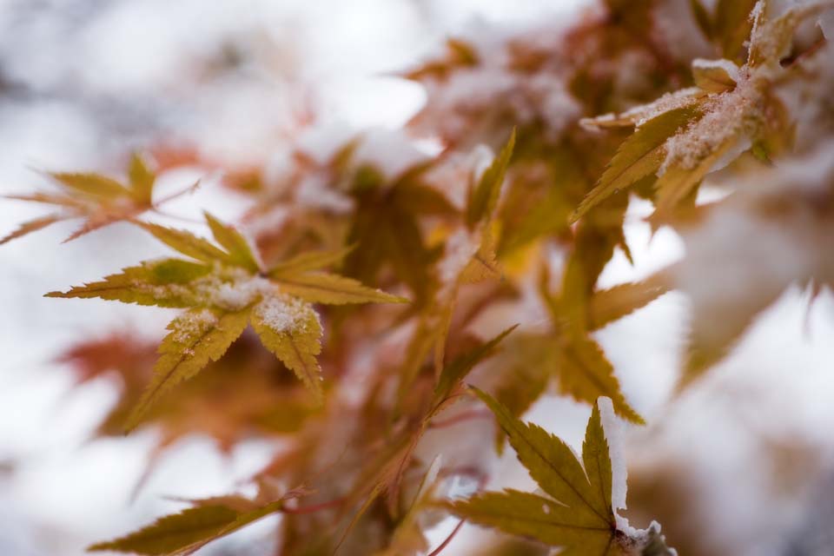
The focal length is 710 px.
Prompt: What's the depth of the maple leaf located at x=229, y=305 in this frame?
[A] 4.8 inches [B] 8.7 inches [C] 2.6 inches
Response: [A] 4.8 inches

